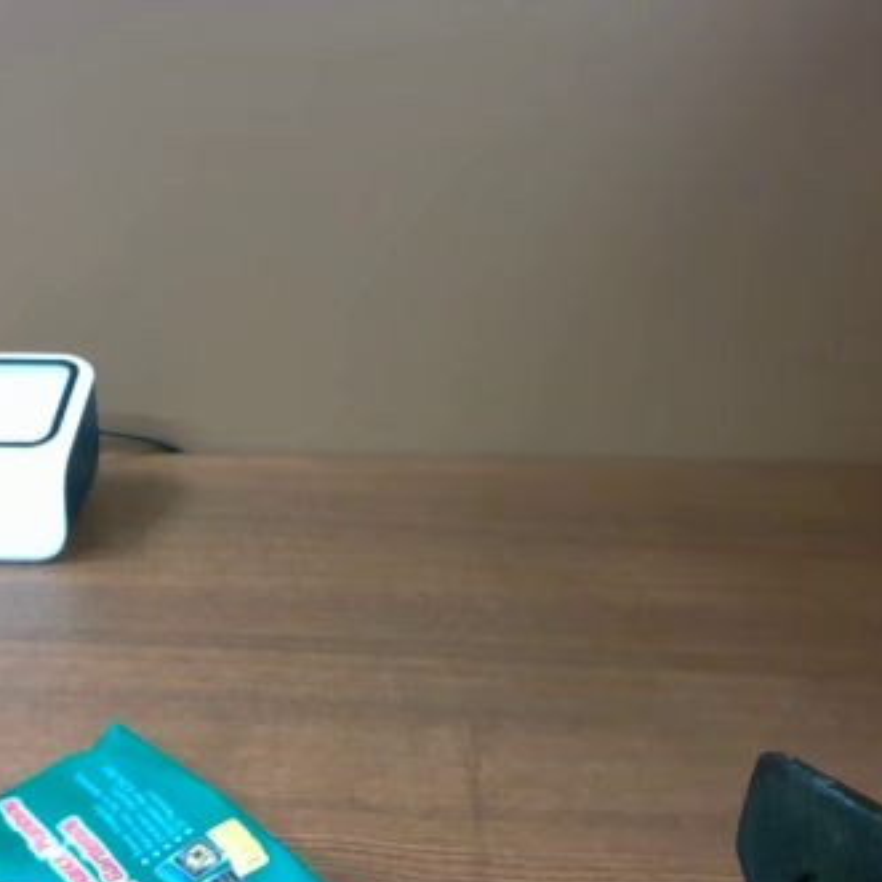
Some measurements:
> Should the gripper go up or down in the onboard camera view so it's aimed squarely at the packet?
down
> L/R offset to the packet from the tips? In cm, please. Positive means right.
-7
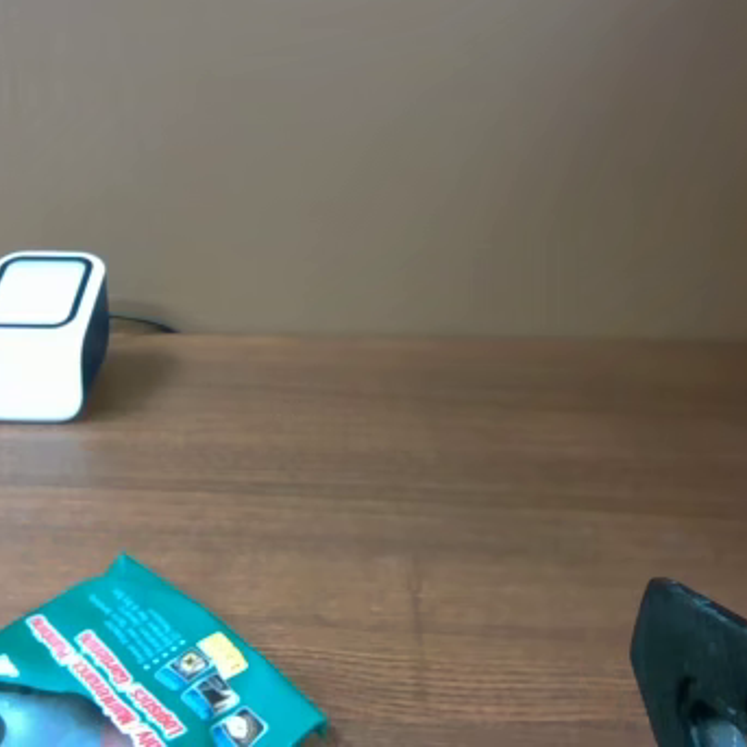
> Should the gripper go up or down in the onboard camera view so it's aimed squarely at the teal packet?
down
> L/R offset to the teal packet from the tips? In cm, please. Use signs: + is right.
-7
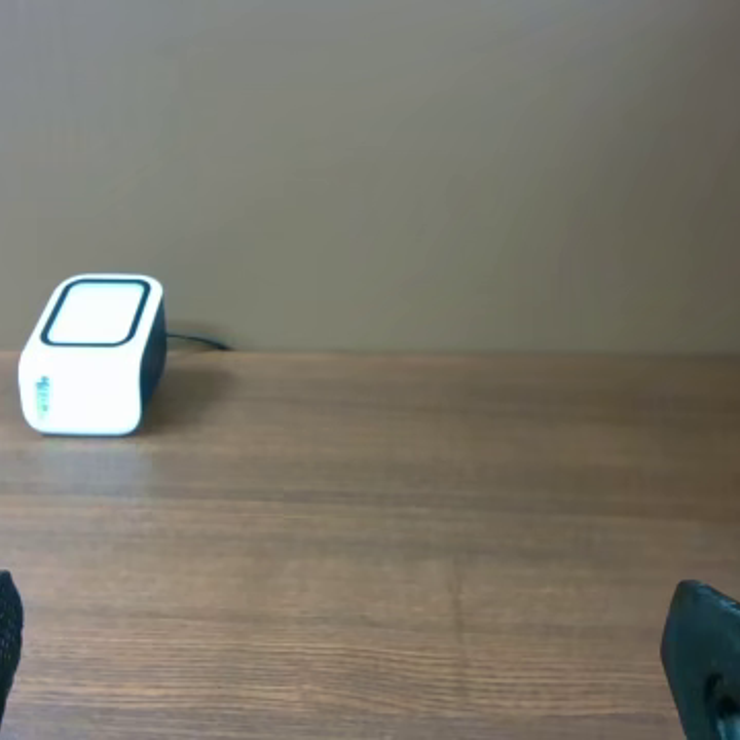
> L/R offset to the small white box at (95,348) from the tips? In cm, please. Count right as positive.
-18
